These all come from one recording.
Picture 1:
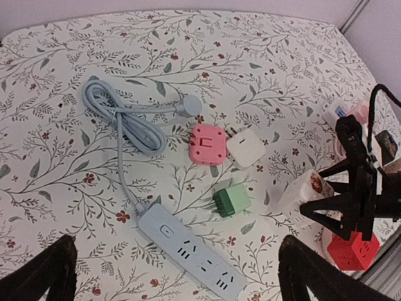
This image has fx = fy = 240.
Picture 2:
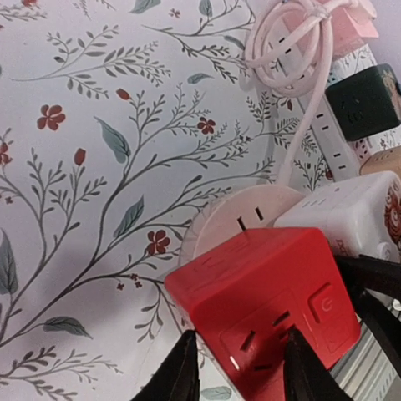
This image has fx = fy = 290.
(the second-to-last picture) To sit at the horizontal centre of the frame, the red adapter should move left.
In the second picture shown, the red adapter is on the right.
